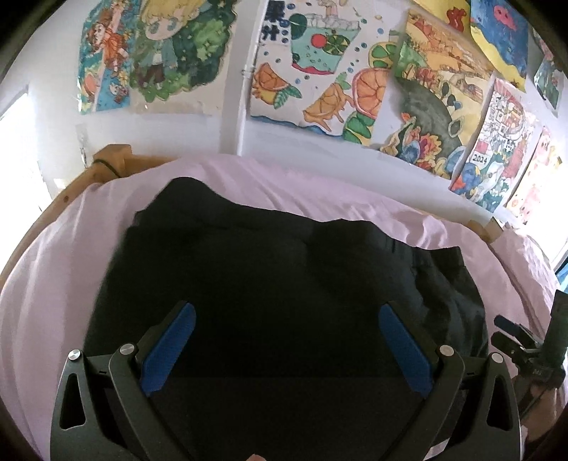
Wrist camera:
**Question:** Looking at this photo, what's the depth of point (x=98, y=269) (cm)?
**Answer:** approx. 16.7 cm

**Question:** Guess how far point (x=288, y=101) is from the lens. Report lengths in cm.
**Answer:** approx. 35.5 cm

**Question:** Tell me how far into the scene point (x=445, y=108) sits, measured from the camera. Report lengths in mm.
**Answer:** approx. 314 mm

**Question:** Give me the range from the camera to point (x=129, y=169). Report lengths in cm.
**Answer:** approx. 40.9 cm

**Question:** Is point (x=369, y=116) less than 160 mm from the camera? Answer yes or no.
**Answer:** no

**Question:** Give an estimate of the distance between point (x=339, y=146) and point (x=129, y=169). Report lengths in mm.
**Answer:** approx. 493 mm

